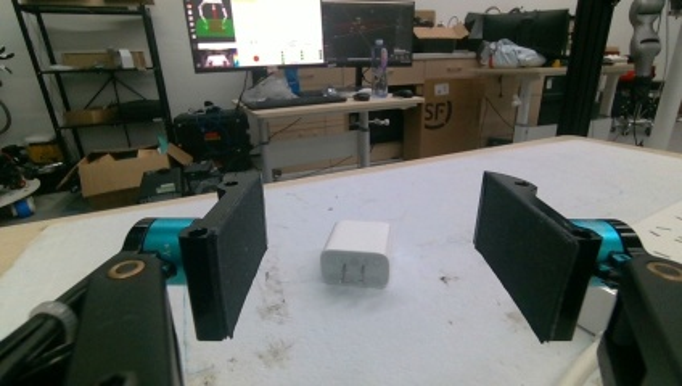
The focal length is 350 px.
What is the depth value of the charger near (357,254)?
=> 234 millimetres
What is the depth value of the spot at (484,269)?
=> 258 millimetres
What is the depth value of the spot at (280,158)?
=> 1984 millimetres
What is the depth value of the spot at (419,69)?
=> 2747 millimetres
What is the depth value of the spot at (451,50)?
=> 3152 millimetres
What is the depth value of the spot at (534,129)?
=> 2238 millimetres
